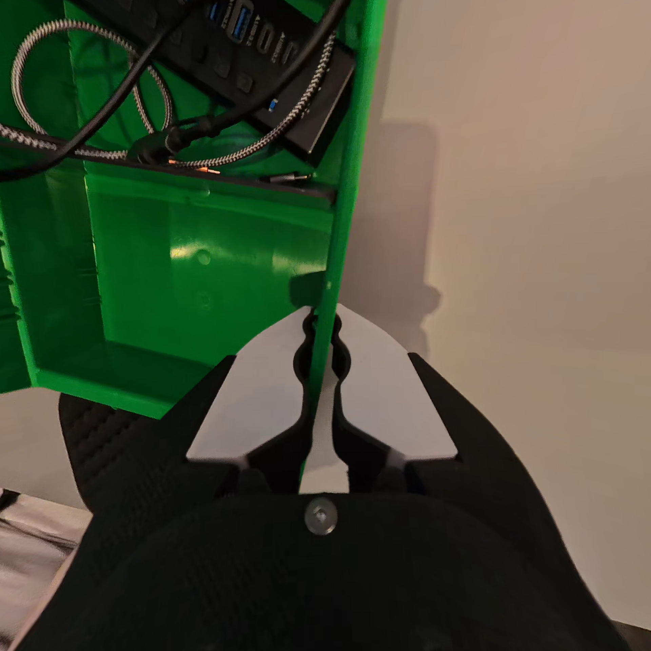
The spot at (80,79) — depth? approximately 16.8 cm
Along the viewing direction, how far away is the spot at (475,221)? approximately 15.8 cm
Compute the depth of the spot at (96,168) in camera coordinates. approximately 17.4 cm
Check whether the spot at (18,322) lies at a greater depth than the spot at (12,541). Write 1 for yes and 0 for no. 0
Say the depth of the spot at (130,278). approximately 20.2 cm
